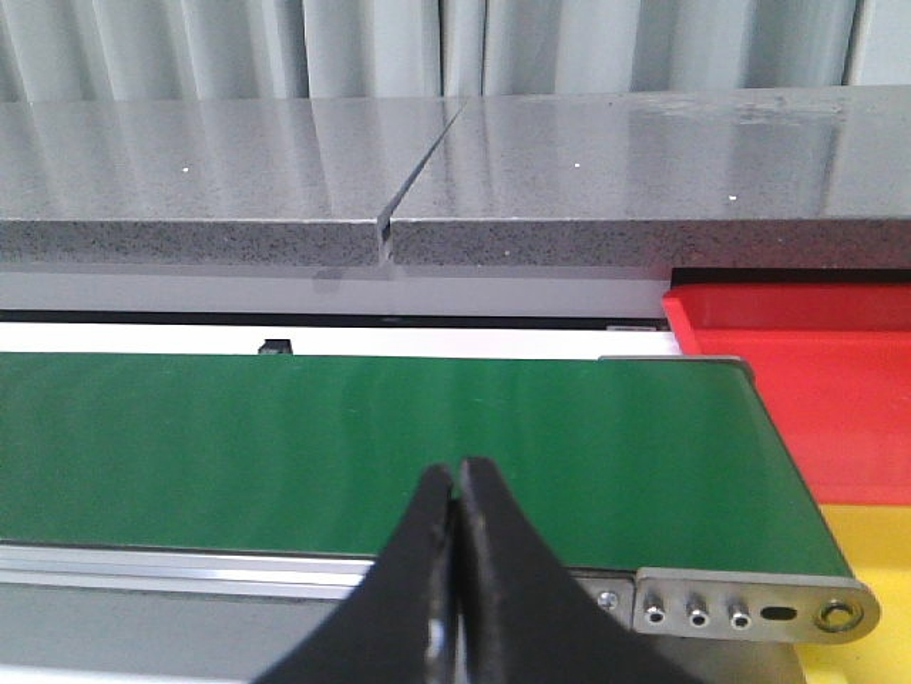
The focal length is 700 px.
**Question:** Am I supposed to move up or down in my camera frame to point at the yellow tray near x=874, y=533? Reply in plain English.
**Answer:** In the gripper's camera frame, the direction toward the yellow tray is down.

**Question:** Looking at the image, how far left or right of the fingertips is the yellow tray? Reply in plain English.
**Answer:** With respect to the gripper tips, the lateral displacement of the yellow tray is 0.194 m right.

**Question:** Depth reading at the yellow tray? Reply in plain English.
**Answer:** The scene depth at the yellow tray is 0.332 m.

